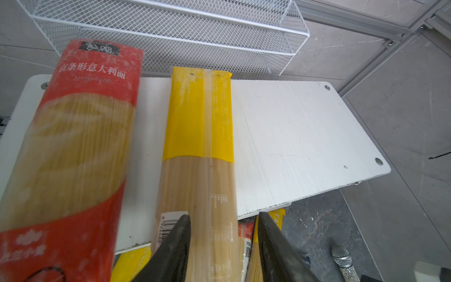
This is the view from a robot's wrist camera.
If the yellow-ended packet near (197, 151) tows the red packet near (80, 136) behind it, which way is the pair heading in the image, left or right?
right
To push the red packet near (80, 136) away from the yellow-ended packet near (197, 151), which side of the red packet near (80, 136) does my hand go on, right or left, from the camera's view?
right
